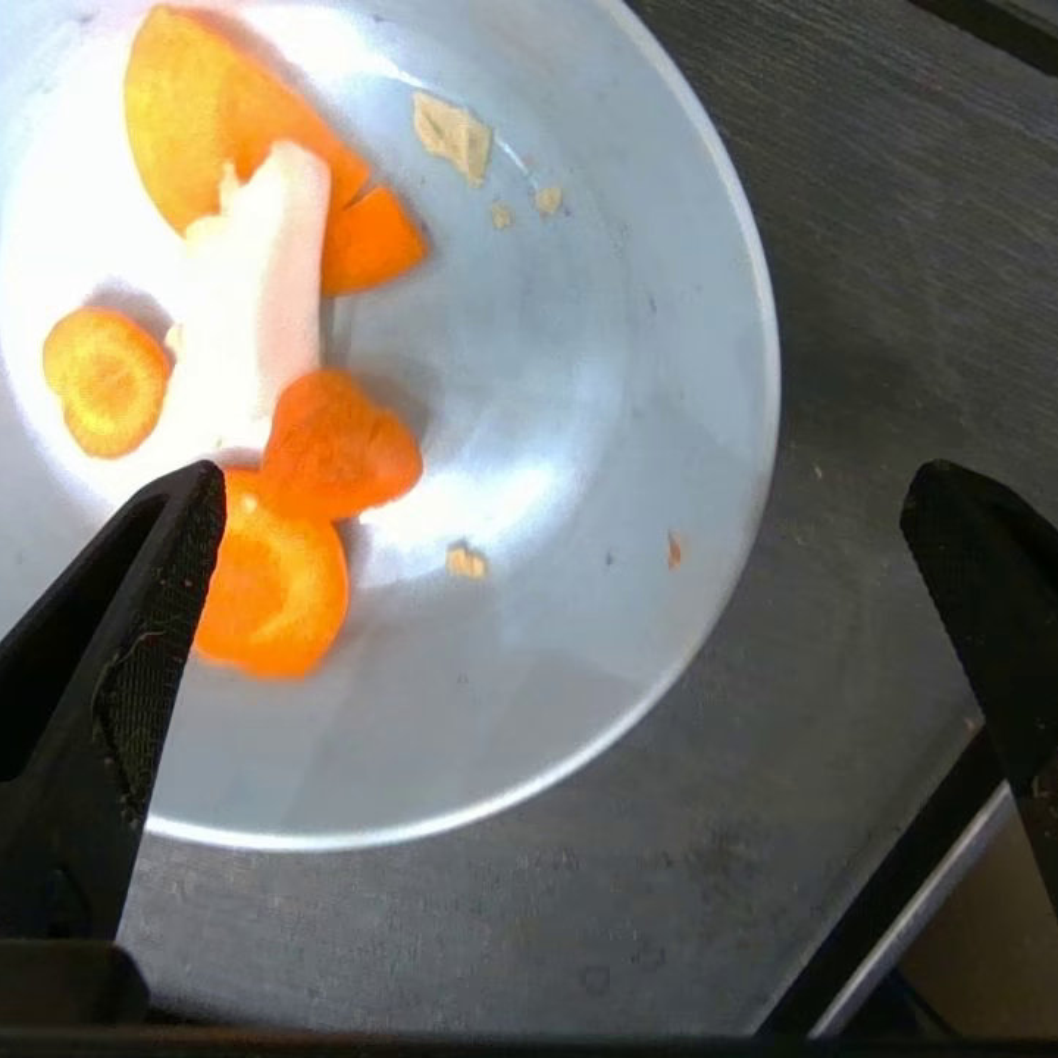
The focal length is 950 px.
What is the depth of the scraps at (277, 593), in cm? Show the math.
Real size: about 2.7 cm
Edges: (261, 678), (291, 519)
Apparent size = sqrt((291 - 261)^2 + (678 - 519)^2) = 162 px
Depth = focal length * real size / apparent size = 950 * 2.7 / 162 = 15.8 cm
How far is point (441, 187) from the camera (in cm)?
14.6
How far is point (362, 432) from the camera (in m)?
0.15
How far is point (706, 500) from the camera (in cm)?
13.7
